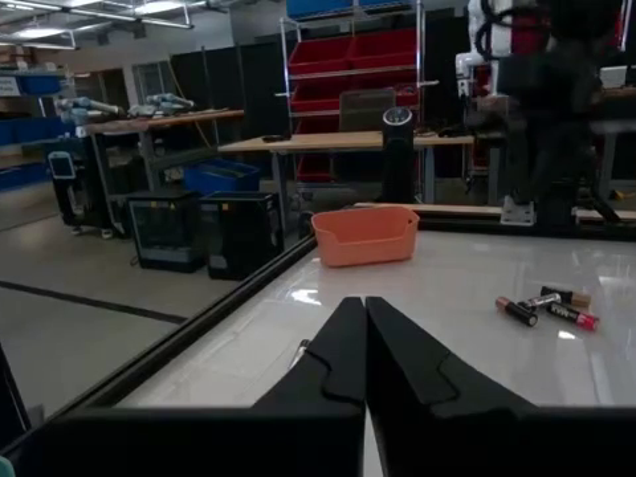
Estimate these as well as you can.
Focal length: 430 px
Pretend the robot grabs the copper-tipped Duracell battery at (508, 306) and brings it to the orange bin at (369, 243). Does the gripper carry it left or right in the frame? Left.
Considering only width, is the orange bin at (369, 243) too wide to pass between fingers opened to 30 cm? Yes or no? No.
